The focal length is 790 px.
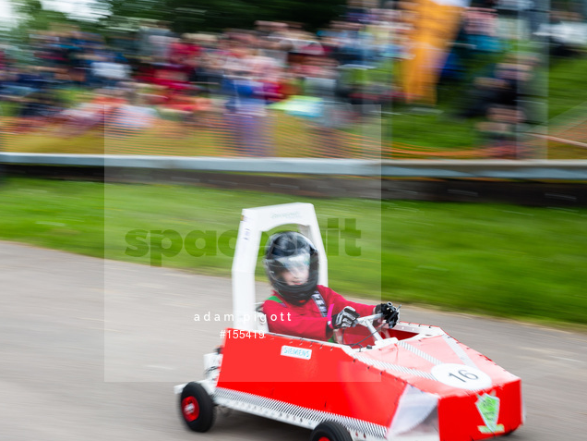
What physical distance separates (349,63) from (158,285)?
16.7 ft

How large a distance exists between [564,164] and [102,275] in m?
6.05

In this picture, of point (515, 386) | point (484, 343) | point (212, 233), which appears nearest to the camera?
point (515, 386)

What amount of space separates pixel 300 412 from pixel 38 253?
6871 millimetres

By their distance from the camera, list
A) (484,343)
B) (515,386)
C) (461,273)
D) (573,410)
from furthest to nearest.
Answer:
1. (461,273)
2. (484,343)
3. (573,410)
4. (515,386)

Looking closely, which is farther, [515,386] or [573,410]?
[573,410]

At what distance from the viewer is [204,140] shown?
42.5ft

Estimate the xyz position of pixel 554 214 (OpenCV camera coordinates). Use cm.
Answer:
(332, -8, 1034)

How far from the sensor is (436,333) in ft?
16.4

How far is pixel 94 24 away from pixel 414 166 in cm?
1195

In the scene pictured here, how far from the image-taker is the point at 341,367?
452cm

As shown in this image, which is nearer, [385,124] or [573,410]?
[573,410]

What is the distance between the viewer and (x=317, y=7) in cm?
1983

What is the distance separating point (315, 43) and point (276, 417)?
9312 mm

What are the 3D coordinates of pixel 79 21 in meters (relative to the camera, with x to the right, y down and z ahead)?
(-5.71, -5.31, 20.96)

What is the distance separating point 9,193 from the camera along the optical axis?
45.4ft

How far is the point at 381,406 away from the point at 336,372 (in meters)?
0.35

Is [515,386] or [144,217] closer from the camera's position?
[515,386]

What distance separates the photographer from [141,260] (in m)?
10.3

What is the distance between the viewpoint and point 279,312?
510 cm

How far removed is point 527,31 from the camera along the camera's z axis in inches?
451

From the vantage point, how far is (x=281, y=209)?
215 inches

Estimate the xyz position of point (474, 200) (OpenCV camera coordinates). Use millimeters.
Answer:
(2479, -275, 11023)
